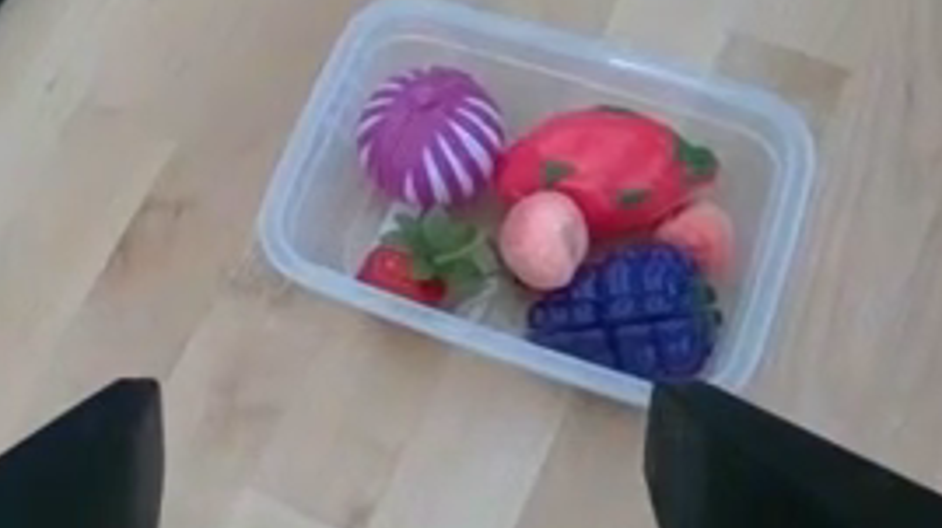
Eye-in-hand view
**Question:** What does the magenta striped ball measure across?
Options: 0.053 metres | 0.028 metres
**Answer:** 0.053 metres

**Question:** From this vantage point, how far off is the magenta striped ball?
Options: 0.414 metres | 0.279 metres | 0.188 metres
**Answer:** 0.414 metres

